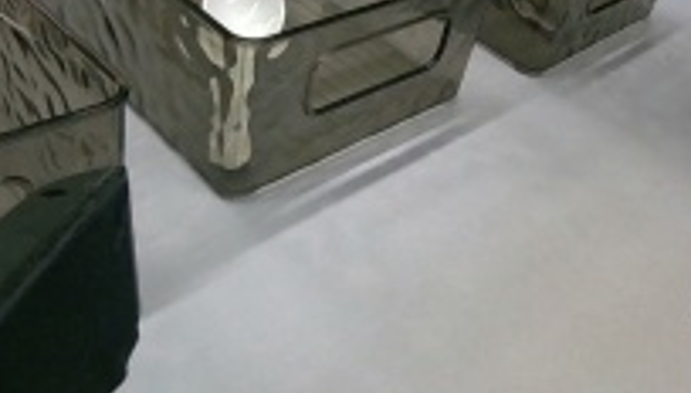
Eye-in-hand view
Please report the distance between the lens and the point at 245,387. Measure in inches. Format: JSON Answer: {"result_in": 9.5}
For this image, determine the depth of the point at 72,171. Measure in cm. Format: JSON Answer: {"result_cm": 22.1}
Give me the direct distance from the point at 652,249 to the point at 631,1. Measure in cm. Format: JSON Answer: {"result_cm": 19.8}
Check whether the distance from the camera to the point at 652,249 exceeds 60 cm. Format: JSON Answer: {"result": false}
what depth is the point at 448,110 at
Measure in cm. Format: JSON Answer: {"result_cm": 37.3}
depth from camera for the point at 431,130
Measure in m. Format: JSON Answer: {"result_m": 0.358}
